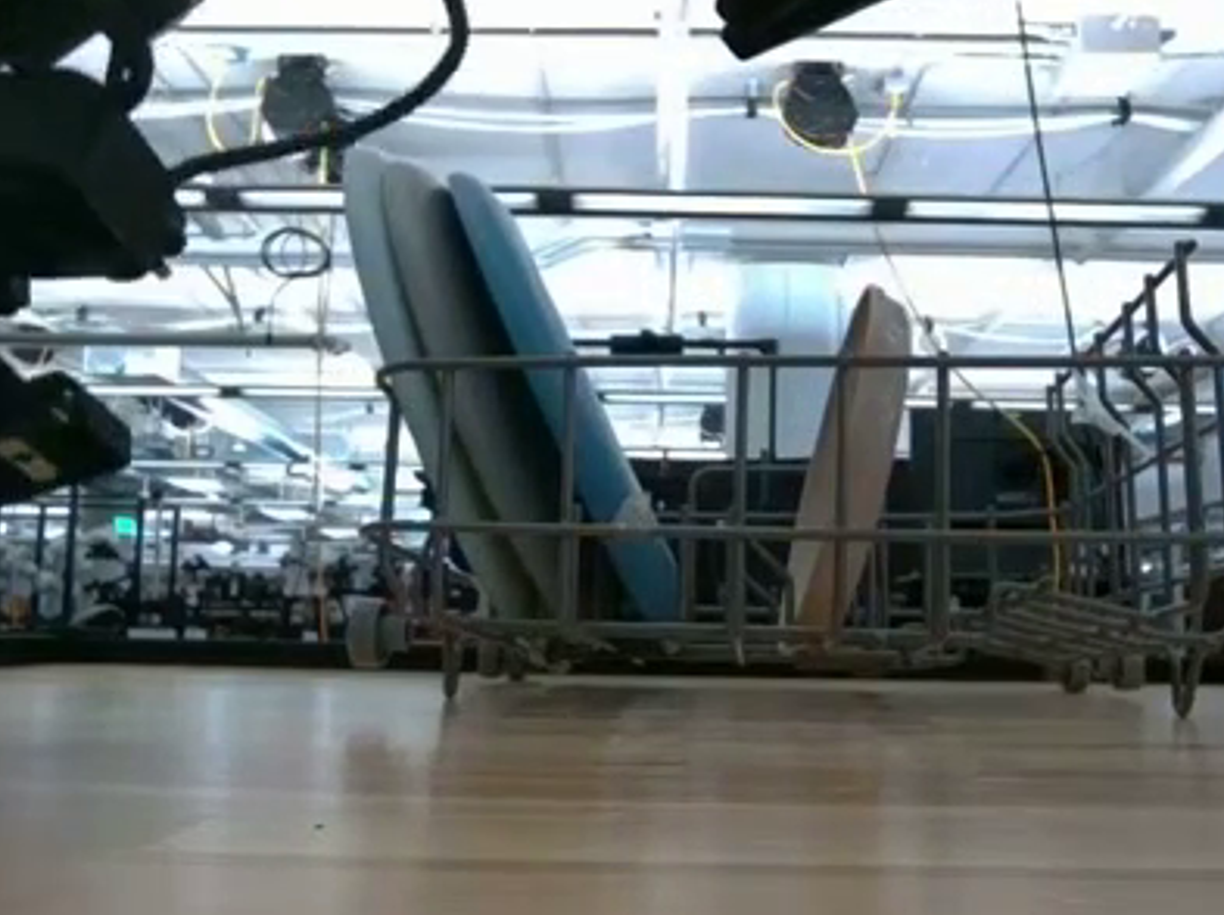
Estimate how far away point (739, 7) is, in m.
0.282
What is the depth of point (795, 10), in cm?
31.3
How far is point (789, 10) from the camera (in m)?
0.313
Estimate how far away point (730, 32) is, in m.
0.316
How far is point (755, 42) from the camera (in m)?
0.316
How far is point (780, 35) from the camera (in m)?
0.318
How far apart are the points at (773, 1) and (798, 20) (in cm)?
3.9
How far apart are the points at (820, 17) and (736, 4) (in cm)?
4.5
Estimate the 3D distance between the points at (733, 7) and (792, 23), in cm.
3.9
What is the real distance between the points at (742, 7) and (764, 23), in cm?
3.7
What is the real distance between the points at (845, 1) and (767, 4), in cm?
4.7
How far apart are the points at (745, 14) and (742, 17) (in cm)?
0.1
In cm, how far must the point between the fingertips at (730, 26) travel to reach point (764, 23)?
1.8
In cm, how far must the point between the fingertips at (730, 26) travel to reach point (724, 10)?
2.0
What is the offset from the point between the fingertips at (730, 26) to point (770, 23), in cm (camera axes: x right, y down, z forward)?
1.4, -0.7, 1.2
